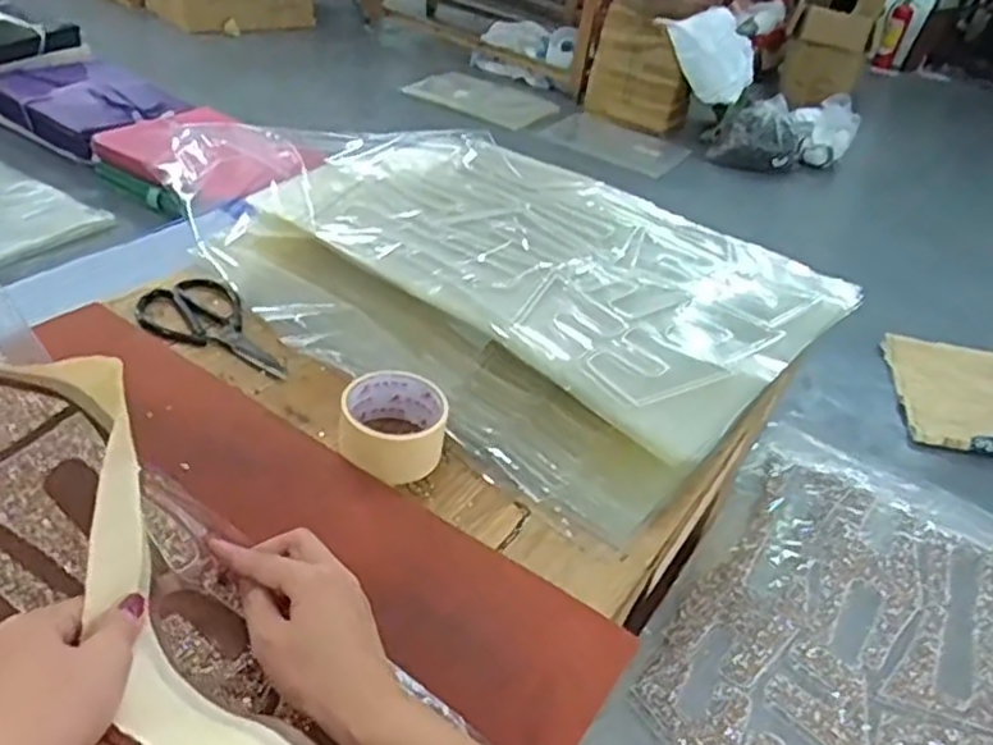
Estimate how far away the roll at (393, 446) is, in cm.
66.6
